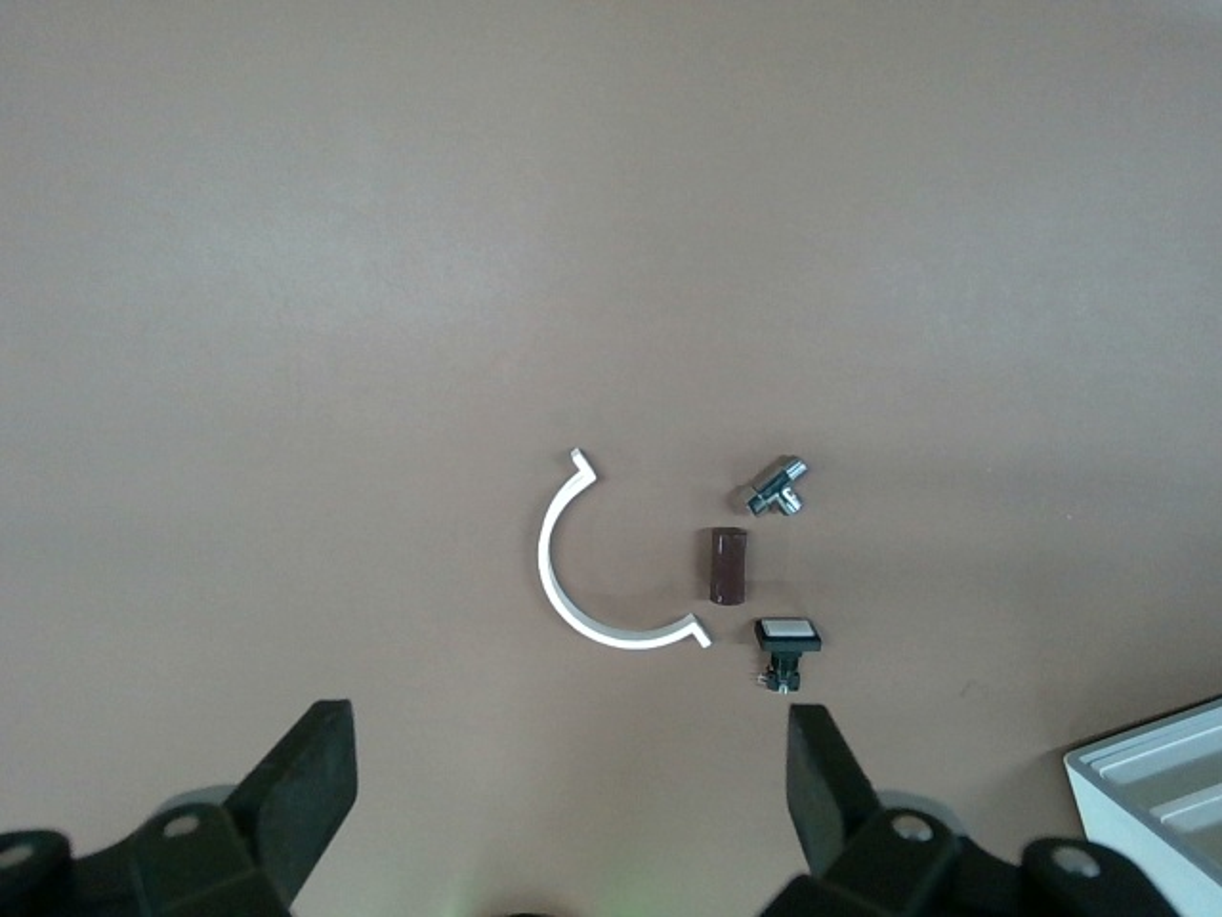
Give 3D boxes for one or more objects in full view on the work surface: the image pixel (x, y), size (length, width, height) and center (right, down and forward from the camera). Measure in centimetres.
- dark brown cylinder: [728, 545], [6.2, 2.7, 2.3], [9.9, 8.9, 62.3] cm
- white curved plastic part: [648, 639], [19.6, 9.3, 2.1], [-0.8, 9.7, 62.3] cm

